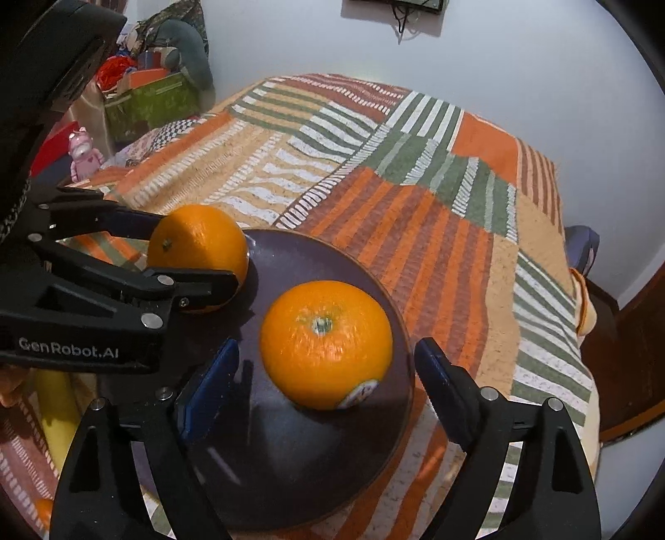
Looking at the spot at pixel 336,478 and the spot at pixel 173,116, the camera sits closer to the spot at pixel 336,478.
The distance of the spot at pixel 336,478 from the spot at pixel 400,104 is about 45.6 cm.
From where the picture was taken, the spot at pixel 400,104 is about 33.4 cm away.
Between the spot at pixel 249,74 and the spot at pixel 291,383, the more distant from the lens is the spot at pixel 249,74.
In this photo, of the spot at pixel 193,329 and the spot at pixel 224,433, the one closer to the camera is the spot at pixel 224,433.
As the crow flies, the spot at pixel 193,329 to the spot at pixel 249,74 is 137.7 cm.
